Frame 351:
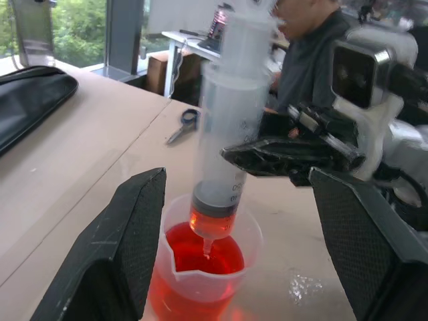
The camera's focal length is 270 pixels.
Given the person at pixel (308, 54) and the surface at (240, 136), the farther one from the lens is the person at pixel (308, 54).
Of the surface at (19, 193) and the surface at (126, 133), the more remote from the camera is the surface at (126, 133).
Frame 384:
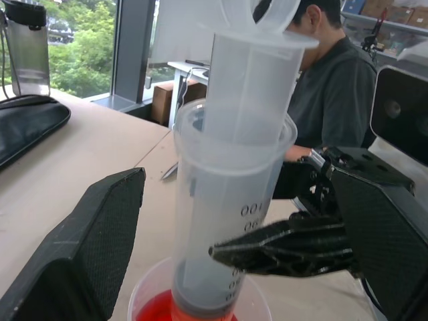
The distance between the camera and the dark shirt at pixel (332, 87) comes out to 79.2 cm.
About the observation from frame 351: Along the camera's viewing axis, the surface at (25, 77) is 42.1 cm out.
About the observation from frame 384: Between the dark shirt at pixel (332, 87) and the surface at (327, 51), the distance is 13.1 cm.
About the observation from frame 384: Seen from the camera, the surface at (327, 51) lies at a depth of 83.1 cm.
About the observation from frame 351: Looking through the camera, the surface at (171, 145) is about 47.0 cm away.
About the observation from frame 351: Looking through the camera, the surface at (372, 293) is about 6.4 cm away.
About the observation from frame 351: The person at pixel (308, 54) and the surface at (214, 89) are 83.9 cm apart.
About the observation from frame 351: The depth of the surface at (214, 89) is 15.5 cm.
